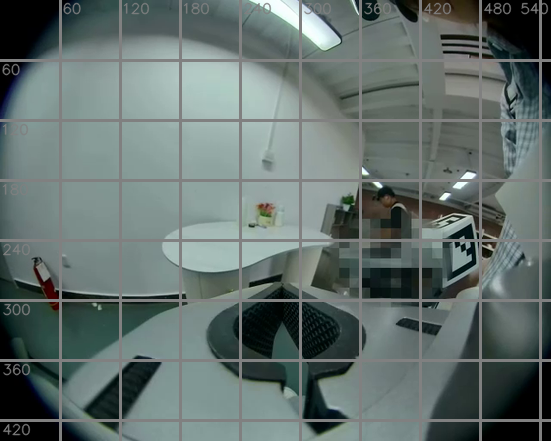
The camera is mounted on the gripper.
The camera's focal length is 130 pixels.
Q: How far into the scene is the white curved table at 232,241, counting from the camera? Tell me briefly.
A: The white curved table at 232,241 sits about 2.2 feet away.
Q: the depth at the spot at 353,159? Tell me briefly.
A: Estimated at 5.9 feet.
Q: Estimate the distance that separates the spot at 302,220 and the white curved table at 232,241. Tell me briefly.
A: They're about 3.1 feet apart.
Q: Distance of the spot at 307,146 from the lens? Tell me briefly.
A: Close to 4.1 feet.
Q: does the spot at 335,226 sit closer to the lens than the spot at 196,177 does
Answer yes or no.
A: No.
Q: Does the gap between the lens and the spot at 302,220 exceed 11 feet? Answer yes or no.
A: No.
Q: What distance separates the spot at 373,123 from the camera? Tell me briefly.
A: Looks like 5.0 feet.
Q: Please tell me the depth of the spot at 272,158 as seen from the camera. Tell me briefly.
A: Approximately 3.4 feet.
